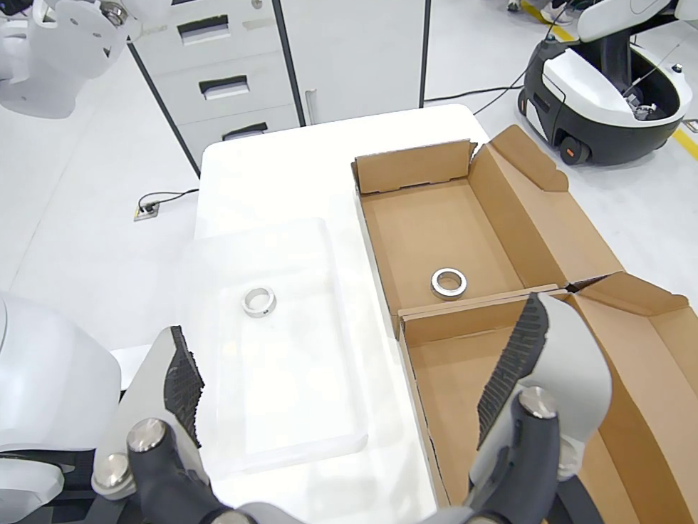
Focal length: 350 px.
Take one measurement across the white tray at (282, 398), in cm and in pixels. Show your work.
True span ≈ 33.2 cm
Edge pixels: (244, 232), (289, 464)
Span in the image = √((289 - 244)² + (464 - 232)²) = 236 px
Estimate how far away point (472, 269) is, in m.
0.521
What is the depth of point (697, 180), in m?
1.517
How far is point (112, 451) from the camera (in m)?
0.080
